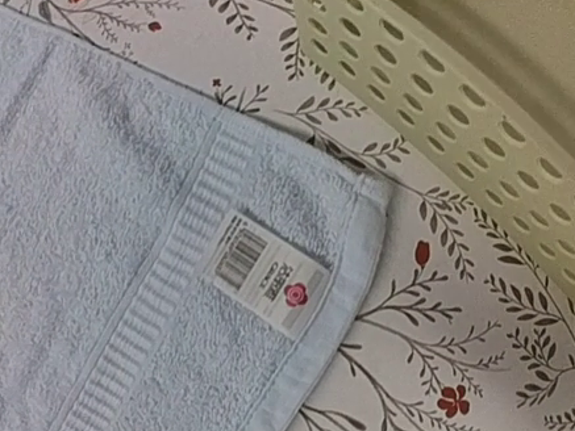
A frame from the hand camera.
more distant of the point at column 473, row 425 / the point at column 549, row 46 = point at column 549, row 46
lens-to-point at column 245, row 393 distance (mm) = 170
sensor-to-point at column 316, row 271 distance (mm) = 177
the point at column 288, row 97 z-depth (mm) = 190
